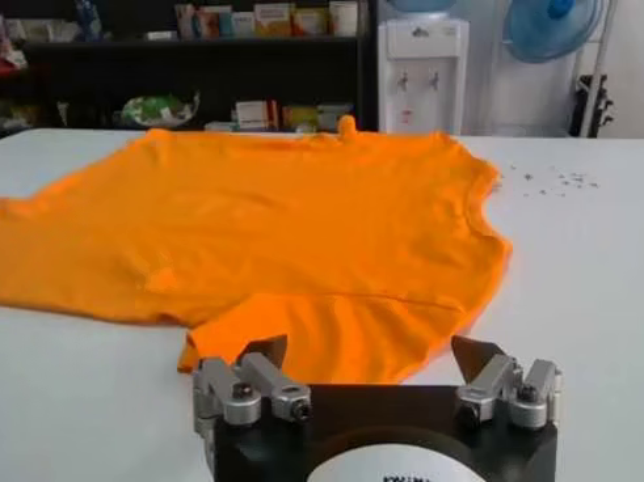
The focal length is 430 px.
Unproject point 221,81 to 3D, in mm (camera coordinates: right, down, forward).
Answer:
(-465, -738, 2025)

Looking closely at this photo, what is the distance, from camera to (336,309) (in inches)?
11.85

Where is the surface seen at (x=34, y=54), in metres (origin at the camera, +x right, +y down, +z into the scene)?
(-1.298, -0.846, 2.025)

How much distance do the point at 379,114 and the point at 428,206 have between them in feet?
3.963

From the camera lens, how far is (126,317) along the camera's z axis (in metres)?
0.325

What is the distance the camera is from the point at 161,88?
212.0 centimetres

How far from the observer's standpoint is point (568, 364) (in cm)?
25.2

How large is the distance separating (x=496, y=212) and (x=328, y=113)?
1550 millimetres

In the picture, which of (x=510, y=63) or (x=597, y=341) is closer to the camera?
(x=597, y=341)

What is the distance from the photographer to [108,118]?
2.084m

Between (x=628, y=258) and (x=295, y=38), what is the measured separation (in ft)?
5.044

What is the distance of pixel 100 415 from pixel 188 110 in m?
2.001

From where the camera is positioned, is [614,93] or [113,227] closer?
[113,227]

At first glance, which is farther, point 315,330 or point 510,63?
point 510,63

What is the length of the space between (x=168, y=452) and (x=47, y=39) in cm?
232.7

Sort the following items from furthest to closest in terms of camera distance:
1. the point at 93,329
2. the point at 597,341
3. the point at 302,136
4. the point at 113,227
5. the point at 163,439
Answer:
1. the point at 302,136
2. the point at 113,227
3. the point at 93,329
4. the point at 597,341
5. the point at 163,439

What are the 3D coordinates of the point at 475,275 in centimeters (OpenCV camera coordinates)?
(12.1, 2.7, 33.0)

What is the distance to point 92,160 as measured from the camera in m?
0.658

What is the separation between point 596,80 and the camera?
1.373 m

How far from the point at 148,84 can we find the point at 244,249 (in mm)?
2036

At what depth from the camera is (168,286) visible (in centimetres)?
35.5

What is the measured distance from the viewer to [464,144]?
1.984 ft

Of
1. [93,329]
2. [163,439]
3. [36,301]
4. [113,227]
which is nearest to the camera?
[163,439]
